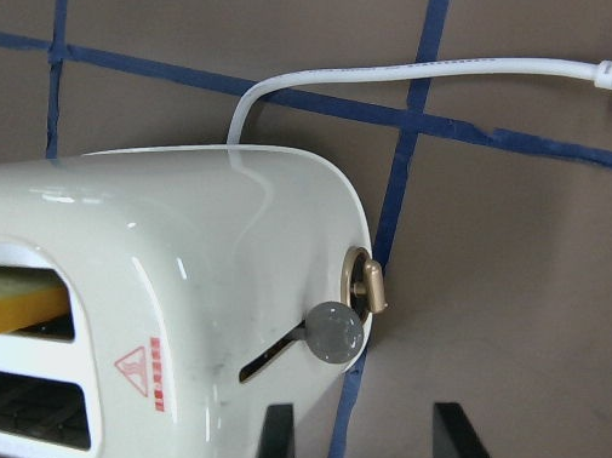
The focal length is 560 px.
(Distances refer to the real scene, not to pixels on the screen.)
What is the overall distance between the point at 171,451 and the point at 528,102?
0.709 ft

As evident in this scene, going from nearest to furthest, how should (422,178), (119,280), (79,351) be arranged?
(119,280) < (79,351) < (422,178)

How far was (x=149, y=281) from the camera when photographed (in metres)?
0.171

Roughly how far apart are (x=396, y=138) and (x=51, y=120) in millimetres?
241

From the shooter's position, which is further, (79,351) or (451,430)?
(79,351)

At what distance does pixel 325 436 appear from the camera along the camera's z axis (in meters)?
0.344

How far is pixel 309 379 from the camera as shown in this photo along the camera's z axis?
22.9 centimetres

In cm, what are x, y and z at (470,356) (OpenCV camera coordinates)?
(8.9, 6.9, 29.9)

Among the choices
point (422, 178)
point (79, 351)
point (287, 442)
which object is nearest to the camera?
point (287, 442)

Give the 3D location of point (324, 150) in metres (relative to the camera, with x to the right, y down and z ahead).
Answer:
(0.010, -0.043, 0.311)

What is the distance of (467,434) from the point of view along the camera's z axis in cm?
13.4

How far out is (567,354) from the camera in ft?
0.913

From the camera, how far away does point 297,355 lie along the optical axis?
0.215m

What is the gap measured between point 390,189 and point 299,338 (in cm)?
11.5

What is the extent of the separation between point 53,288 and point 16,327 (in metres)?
0.018

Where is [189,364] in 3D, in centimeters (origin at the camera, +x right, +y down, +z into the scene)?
(-3.5, 4.1, 17.1)

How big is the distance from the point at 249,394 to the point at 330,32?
19.8cm

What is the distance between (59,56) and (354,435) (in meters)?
0.307

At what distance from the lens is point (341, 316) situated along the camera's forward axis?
21.2 cm

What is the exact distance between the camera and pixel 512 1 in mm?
259

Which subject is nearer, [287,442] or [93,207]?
[287,442]

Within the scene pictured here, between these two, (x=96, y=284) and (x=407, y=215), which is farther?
(x=407, y=215)

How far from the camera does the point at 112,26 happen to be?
1.158 ft
